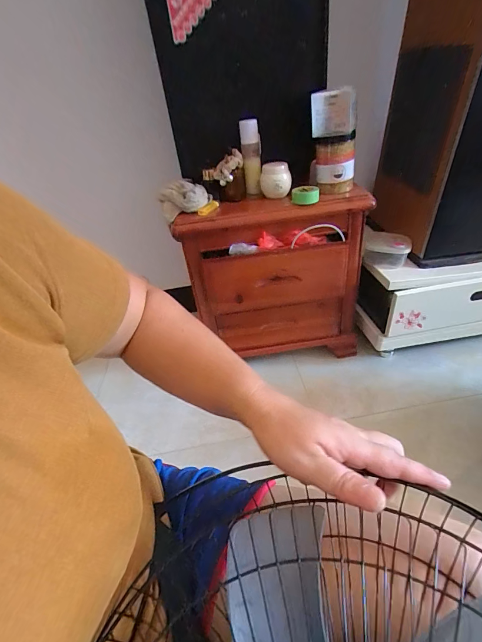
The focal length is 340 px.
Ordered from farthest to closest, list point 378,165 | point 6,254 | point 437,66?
point 378,165 → point 437,66 → point 6,254

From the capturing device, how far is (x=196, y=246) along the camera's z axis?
2.544 ft

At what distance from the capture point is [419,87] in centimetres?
74.7

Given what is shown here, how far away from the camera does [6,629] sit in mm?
149

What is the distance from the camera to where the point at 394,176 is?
1.031 meters

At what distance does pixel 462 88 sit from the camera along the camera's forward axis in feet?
2.281

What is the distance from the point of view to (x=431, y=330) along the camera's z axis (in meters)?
0.915

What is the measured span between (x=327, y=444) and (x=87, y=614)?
0.168 m

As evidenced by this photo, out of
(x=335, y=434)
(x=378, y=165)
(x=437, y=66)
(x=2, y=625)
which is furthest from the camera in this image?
(x=378, y=165)

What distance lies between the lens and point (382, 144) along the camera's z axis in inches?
38.76

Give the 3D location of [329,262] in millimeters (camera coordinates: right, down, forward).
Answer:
(210, -139, 801)

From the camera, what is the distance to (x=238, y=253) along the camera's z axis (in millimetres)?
790

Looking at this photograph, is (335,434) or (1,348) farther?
(335,434)

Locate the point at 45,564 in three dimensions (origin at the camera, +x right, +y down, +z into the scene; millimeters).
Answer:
(-94, 118, 163)

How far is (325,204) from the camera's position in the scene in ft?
2.485

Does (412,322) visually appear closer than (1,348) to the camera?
No

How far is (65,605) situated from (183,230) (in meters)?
0.681

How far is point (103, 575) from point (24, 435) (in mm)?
88

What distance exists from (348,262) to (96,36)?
77.2cm

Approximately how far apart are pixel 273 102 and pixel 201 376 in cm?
86.8

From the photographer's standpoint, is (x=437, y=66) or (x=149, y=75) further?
(x=149, y=75)

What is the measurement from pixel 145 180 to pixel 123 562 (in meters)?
0.941

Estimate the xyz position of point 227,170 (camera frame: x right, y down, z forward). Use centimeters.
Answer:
(-3.0, -34.1, 77.0)
